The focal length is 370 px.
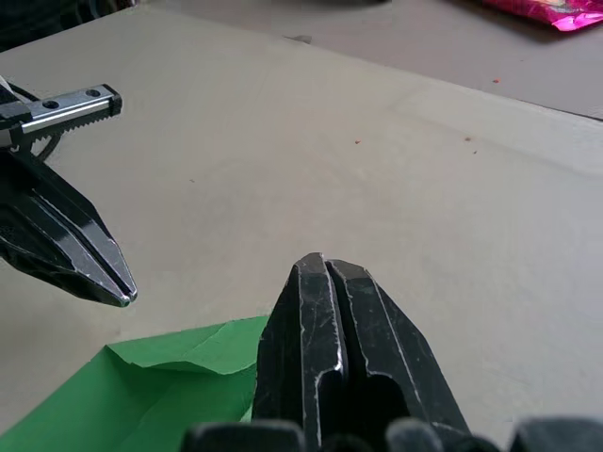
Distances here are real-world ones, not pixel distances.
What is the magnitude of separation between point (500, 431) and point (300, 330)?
0.321 ft

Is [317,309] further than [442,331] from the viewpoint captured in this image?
No

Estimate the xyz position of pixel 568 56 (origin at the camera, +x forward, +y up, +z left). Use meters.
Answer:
(0.272, 0.127, -0.201)

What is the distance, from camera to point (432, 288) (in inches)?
6.20

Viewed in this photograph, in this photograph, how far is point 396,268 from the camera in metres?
0.167

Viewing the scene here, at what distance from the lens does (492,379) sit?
5.07 inches

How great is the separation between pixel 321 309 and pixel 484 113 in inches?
8.82

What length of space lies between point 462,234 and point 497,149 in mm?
71

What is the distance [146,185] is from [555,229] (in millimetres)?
232

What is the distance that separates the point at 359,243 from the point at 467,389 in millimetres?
77

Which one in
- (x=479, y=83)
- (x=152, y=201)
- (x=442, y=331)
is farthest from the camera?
(x=479, y=83)

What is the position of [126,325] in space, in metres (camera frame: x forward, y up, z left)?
(0.170, -0.047, 0.081)

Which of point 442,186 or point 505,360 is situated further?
point 442,186

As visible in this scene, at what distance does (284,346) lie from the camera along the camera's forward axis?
0.210 feet

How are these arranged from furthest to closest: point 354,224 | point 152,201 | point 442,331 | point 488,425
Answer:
point 152,201 > point 354,224 > point 442,331 > point 488,425

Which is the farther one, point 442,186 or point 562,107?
point 562,107

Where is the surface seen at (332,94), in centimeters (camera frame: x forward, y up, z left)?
(28.3, 10.0, -2.4)

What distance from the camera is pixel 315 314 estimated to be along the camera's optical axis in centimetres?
6.7

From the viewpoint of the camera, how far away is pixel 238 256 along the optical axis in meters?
0.187

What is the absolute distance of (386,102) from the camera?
26.4 cm

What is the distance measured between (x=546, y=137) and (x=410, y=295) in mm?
138

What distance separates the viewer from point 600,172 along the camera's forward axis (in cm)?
18.7

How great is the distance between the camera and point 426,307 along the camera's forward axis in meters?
0.152
